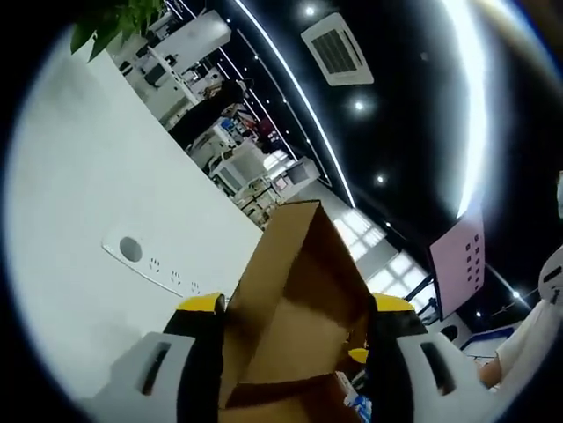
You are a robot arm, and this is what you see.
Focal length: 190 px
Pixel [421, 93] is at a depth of 1.4 m.
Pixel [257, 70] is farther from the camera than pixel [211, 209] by 3.6 m.
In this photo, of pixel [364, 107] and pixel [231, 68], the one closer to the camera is pixel [364, 107].
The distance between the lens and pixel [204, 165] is 2.5 m.
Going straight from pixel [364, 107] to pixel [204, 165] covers 2.7 m.
